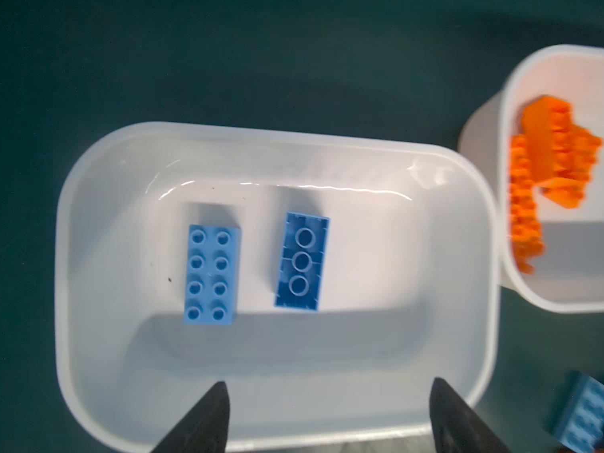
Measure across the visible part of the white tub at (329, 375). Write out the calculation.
Real size ≈ 24.3 cm
Opposite edges: (55, 288), (497, 283)
Size in pixels = √((497 - 55)² + (288 - 283)²) = 442 px
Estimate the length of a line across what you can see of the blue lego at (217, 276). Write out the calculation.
Real size ≈ 3.3 cm
Opposite edges: (186, 274), (236, 278)
Size in pixels = √((236 - 186)² + (278 - 274)²) = 50 px
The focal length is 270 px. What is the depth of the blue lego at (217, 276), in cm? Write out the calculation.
Distance = focal length · real size / size in pixels = 270 · 3.3 / 50 = 17.8 cm
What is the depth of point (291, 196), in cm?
20.6
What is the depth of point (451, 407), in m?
0.078
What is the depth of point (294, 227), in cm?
18.9
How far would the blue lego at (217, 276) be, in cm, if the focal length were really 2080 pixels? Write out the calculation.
Distance = focal length · real size / size in pixels = 2080 · 3.3 / 50 = 137.3 cm
